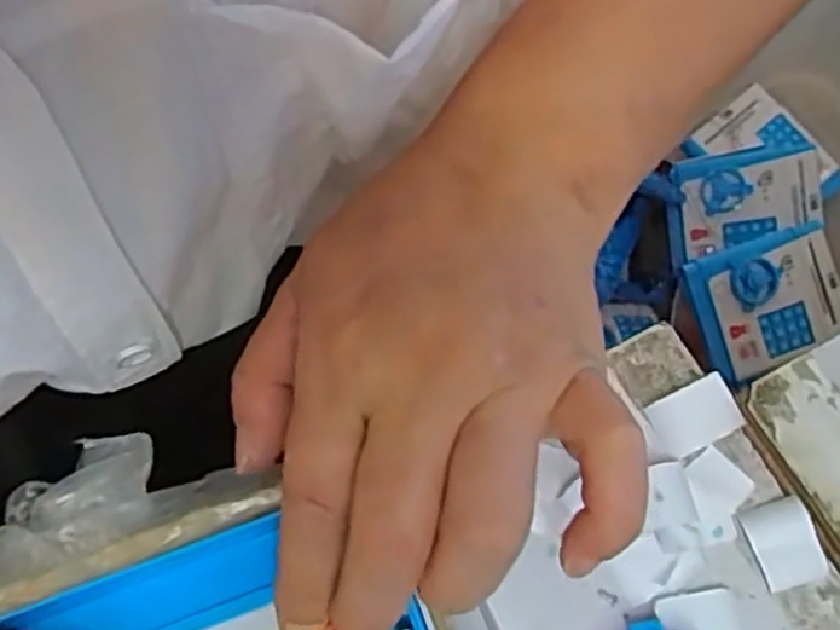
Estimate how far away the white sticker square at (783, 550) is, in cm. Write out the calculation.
Endpoints: (767, 502), (800, 586)
Physical size ≈ 2.9 cm
Size in pixels = √((800 - 767)² + (586 - 502)²) = 90 px
Focal length ≈ 900 px
Depth = focal length · physical size / size in pixels = 900 · 2.9 / 90 = 29.0 cm
